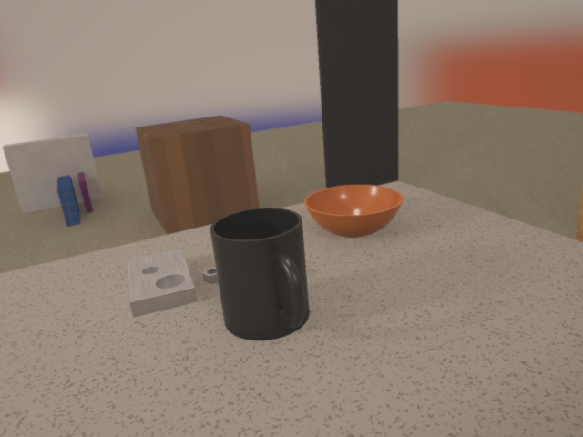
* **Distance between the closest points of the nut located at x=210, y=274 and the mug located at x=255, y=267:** 5 cm
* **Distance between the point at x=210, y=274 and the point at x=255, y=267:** 14 cm
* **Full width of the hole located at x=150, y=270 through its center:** 2 cm
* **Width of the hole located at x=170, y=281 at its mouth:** 3 cm
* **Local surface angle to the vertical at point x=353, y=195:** 27°
